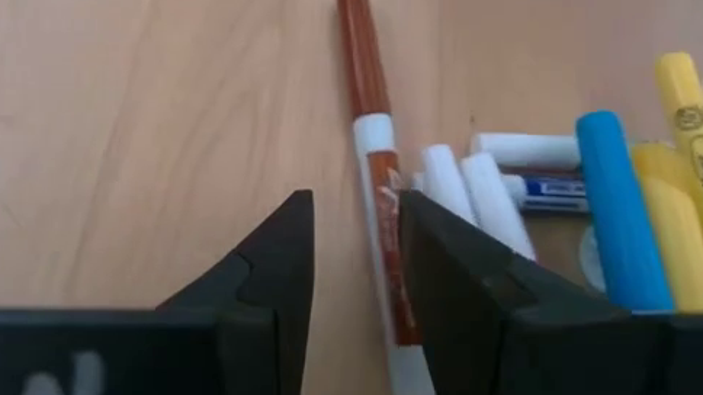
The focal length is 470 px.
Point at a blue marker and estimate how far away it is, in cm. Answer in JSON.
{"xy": [631, 259], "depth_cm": 10.6}
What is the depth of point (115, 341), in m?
0.03
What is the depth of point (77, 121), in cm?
13.1
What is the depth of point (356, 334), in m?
0.12
